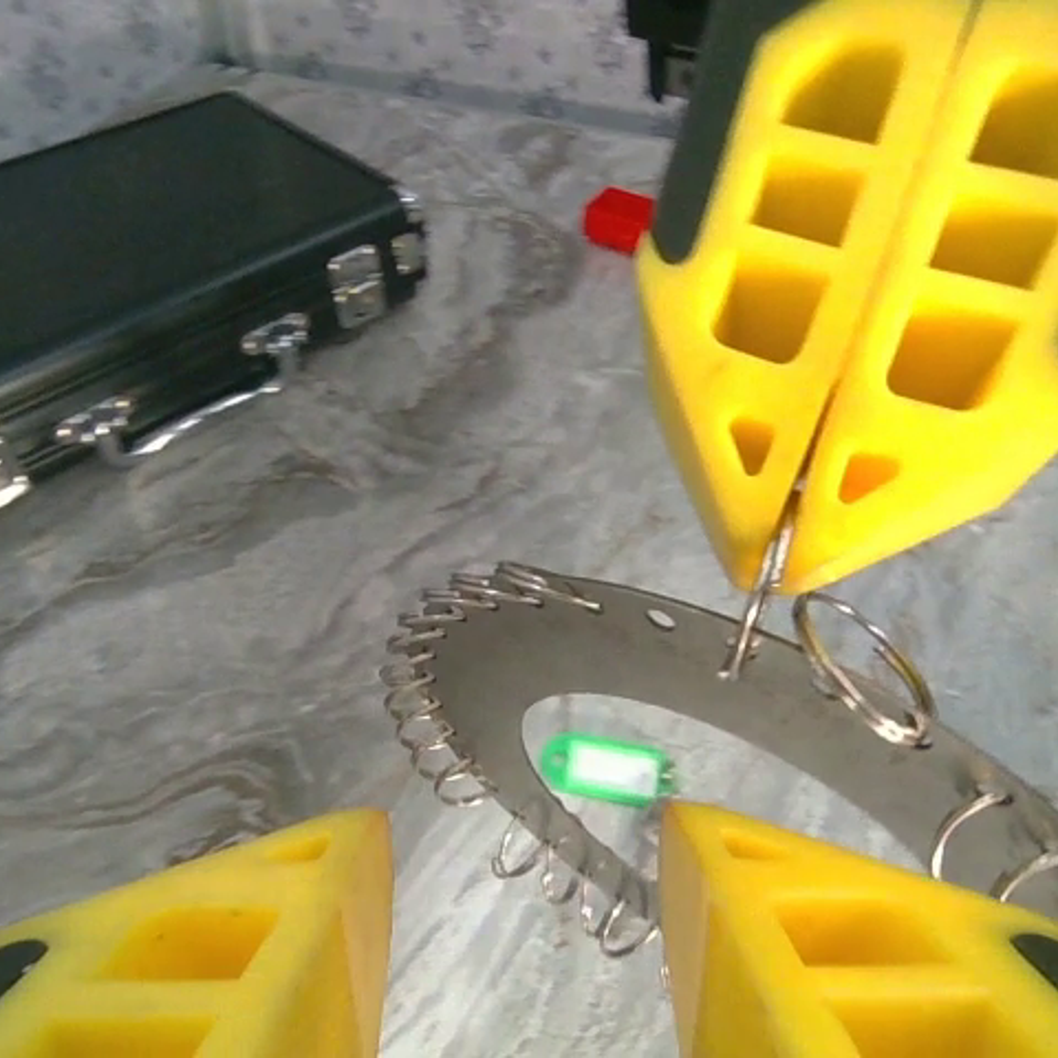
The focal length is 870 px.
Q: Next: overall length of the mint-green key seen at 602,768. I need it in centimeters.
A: 4.8 cm.
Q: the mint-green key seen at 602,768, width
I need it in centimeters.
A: 2.2 cm.
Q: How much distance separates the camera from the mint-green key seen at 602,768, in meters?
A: 0.310 m.
